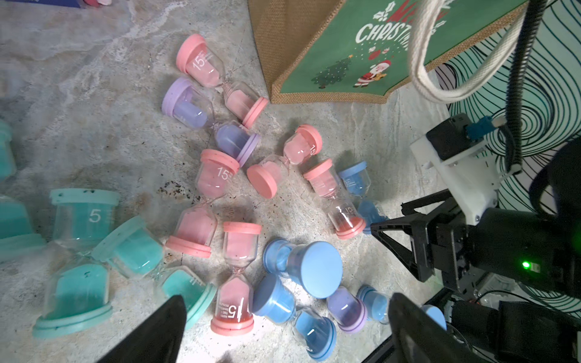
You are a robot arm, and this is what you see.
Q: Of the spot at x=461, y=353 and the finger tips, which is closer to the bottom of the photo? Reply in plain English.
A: The spot at x=461, y=353 is nearer the bottom of the photo than the finger tips.
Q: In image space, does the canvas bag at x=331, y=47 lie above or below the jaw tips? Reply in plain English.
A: In the picture, the canvas bag at x=331, y=47 is above the jaw tips.
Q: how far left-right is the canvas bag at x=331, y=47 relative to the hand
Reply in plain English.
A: Estimate: 51 millimetres right.
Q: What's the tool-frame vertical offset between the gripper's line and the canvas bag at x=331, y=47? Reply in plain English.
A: Moving 115 millimetres up aligns it.
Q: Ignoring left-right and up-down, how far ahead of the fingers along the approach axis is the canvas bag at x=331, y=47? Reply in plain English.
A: Approx. 207 millimetres.
